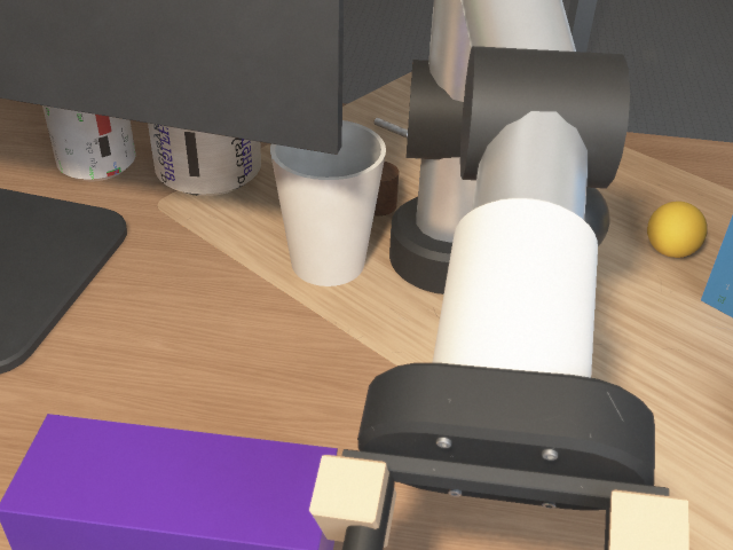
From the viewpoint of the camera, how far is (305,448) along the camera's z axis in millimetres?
387

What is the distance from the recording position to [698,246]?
1.945 ft

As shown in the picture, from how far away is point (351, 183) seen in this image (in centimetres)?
51.4

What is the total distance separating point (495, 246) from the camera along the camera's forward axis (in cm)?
31.5

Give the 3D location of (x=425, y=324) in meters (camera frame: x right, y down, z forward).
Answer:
(0.038, 0.032, 0.549)

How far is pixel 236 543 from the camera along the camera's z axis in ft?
1.150

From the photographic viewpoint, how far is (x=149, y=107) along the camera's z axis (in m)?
0.446

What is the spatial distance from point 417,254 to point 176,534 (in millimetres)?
262

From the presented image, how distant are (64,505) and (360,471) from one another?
0.149m

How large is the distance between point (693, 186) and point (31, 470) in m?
0.538

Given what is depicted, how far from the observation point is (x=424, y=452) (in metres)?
0.291

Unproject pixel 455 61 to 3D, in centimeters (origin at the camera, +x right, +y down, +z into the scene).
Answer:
(5.0, -12.1, 48.1)

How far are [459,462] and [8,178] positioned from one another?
50.8 cm

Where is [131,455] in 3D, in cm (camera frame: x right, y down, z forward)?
(-10.6, 8.1, 38.1)

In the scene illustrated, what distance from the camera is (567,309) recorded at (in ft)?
0.989

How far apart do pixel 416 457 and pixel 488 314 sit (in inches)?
2.20

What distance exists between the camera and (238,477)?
37.4 centimetres
